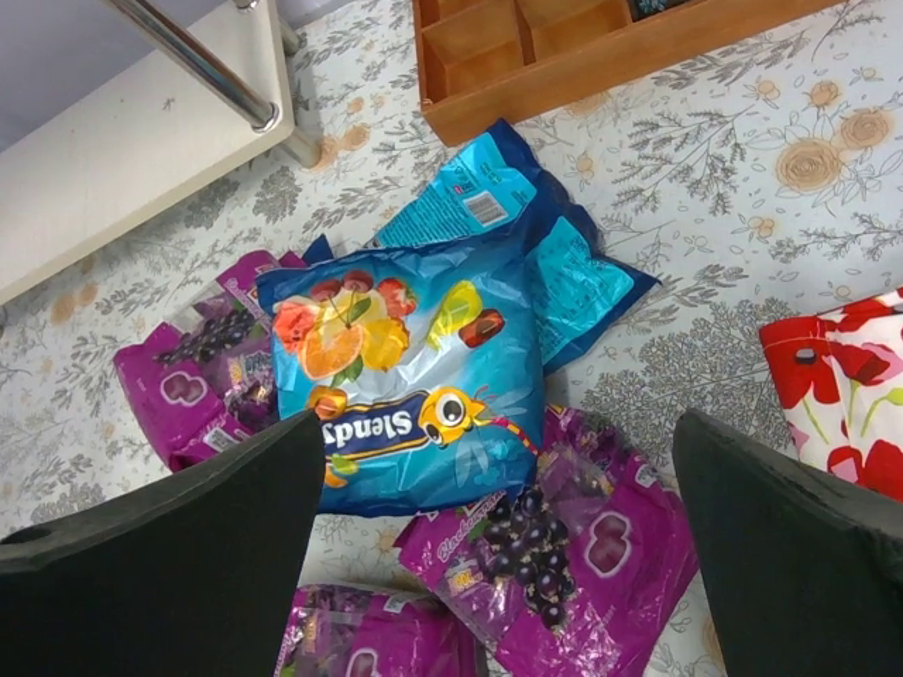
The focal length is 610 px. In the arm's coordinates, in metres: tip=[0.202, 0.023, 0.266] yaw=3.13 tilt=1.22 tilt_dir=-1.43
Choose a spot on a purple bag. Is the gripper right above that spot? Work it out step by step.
Purple bag: at (560, 542)
Where the gripper would land: (651, 488)
Gap right in the picture ≈ -0.050 m
Gap up in the picture ≈ -0.029 m
Picture right, in the arm's axes = (cos(yaw), sin(yaw)) = (cos(3.13), sin(3.13)) = (-1.000, 0.012)
Picture up, in the arm's axes = (-sin(yaw), cos(yaw)) = (-0.012, -1.000)
Move = gap right * picture right + gap up * picture up = -0.050 * (-1.000, 0.012) + (-0.029) * (-0.012, -1.000) = (0.050, 0.028) m
Target = tip + move = (0.202, 0.023) + (0.050, 0.028) = (0.252, 0.051) m
Distance to move = sqrt(0.050^2 + 0.028^2) = 0.057 m
Lined up (within 0.02 m)? 0.057 >= 0.02, so no
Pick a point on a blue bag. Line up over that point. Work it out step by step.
Blue bag: at (412, 382)
Where the gripper would land: (651, 488)
Gap right in the picture ≈ -0.130 m
Gap up in the picture ≈ 0.064 m
Picture right, in the arm's axes = (cos(yaw), sin(yaw)) = (cos(3.13), sin(3.13)) = (-1.000, 0.012)
Picture up, in the arm's axes = (-sin(yaw), cos(yaw)) = (-0.012, -1.000)
Move = gap right * picture right + gap up * picture up = -0.130 * (-1.000, 0.012) + 0.064 * (-0.012, -1.000) = (0.129, -0.066) m
Target = tip + move = (0.202, 0.023) + (0.129, -0.066) = (0.331, -0.043) m
Distance to move = sqrt(0.129^2 + (-0.066)^2) = 0.145 m
Lined up already (within 0.02 m)? 0.145 >= 0.02, so no
